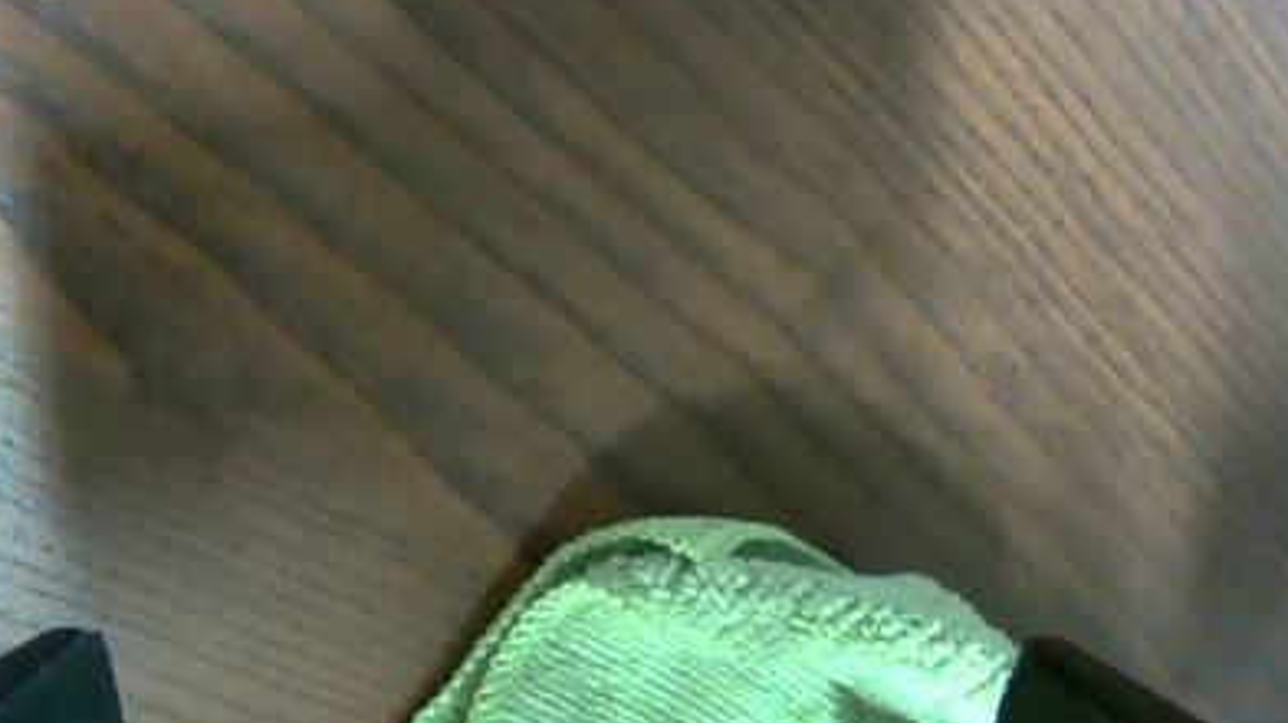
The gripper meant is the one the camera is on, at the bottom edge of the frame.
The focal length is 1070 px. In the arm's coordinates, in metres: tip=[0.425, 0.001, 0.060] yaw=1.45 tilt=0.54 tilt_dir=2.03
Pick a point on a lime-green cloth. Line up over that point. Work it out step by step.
Lime-green cloth: pixel (717, 695)
Spot straight below the gripper: (327, 468)
Gap right in the image ≈ 0.061 m
Gap up in the image ≈ -0.045 m
Image right, in the arm's axes = (cos(yaw), sin(yaw)) = (cos(1.45), sin(1.45)) = (0.121, 0.993)
Image up, in the arm's axes = (-sin(yaw), cos(yaw)) = (-0.993, 0.121)
Move = gap right × image right + gap up × image up = 0.061 × (0.121, 0.993) + (-0.045) × (-0.993, 0.121) = (0.052, 0.055) m
Goal = tip + move = (0.425, 0.001) + (0.052, 0.055) = (0.477, 0.056) m
Length of the move = √(0.052² + 0.055²) = 0.076 m
Lined up already (within 0.02 m)? 0.076 ≥ 0.02, so no
